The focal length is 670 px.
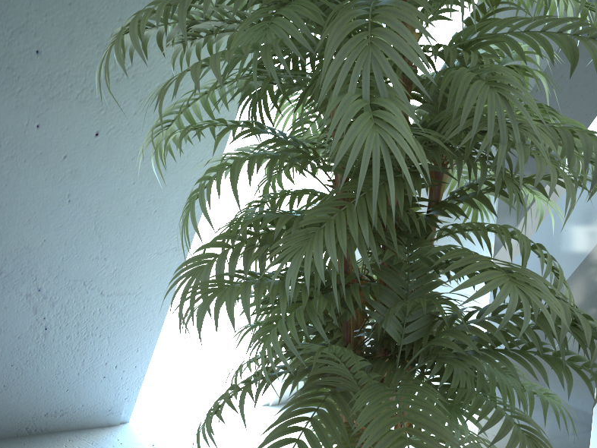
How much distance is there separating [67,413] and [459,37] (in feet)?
7.47

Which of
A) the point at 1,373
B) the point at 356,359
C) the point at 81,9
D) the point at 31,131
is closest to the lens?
the point at 356,359

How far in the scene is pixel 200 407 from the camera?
3240 millimetres

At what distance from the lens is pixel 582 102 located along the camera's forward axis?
229cm

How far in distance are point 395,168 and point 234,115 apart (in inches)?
37.8

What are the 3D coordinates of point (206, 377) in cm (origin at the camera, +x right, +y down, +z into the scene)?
(-49, 82, 355)

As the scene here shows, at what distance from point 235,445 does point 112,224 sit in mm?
1192

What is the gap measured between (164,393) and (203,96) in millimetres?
2287

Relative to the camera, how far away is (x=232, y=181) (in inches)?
44.9

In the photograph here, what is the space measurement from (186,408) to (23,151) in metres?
1.73

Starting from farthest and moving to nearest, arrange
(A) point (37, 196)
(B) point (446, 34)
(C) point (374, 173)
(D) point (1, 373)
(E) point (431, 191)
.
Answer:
(D) point (1, 373) → (B) point (446, 34) → (A) point (37, 196) → (E) point (431, 191) → (C) point (374, 173)

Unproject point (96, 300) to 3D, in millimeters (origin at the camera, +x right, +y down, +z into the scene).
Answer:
(-721, 273, 2395)

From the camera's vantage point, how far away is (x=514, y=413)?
1.06 m

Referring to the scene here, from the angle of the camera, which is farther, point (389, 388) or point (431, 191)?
point (431, 191)

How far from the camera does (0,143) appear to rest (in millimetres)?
1836

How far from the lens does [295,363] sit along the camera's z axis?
4.08ft

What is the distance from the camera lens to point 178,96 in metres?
1.95

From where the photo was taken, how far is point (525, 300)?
0.87m

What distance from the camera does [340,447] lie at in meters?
1.12

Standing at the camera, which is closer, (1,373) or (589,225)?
(589,225)

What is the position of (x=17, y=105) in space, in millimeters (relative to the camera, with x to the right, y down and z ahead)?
(-744, -315, 1779)

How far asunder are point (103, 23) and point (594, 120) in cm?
158

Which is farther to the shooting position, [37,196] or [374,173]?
[37,196]
